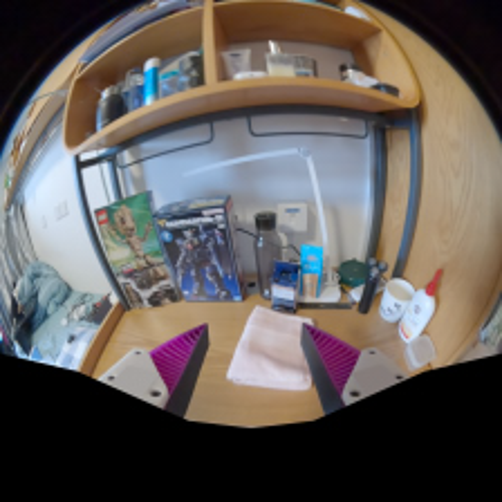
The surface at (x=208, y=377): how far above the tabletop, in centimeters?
0.0 cm
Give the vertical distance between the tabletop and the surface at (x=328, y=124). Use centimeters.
49.4 cm
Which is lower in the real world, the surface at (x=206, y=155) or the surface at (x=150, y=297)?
the surface at (x=150, y=297)
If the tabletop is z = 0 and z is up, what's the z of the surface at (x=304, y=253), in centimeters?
16.6 cm
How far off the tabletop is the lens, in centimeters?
41.8 cm
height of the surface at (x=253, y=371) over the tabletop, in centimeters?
5.5 cm
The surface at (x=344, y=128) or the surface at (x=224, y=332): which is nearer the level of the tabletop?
the surface at (x=224, y=332)
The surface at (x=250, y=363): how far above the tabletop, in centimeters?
5.7 cm
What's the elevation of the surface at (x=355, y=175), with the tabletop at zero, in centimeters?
33.0 cm
